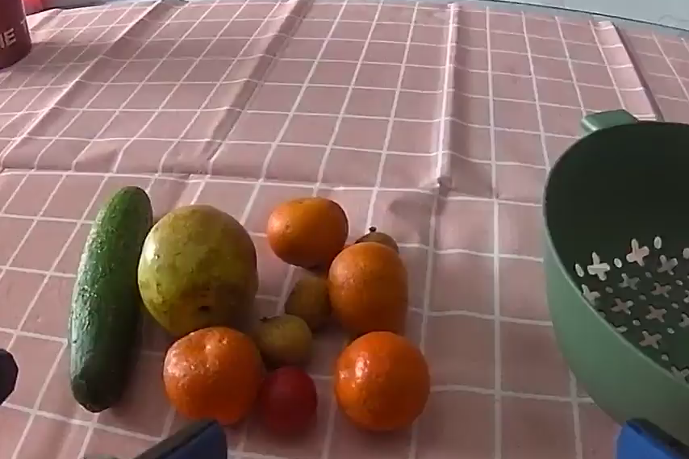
Operator: If you read the image row by row starting at the bottom edge, which of the cucumber or the red fruit at pixel (286, 398) comes up first?
Robot: the red fruit
Operator: Suppose the cucumber was accidentally set down in the red fruit at pixel (286, 398)'s spot. To return it, should it go right or left in this view?
Robot: left
Operator: To make the cucumber's bounding box enclose the red fruit at pixel (286, 398) as well, do you extend it on the left or right side?
Robot: right
Operator: With image rows numbered from the top starting at zero, is the row number of the cucumber larger than that of the red fruit at pixel (286, 398)?
Robot: no
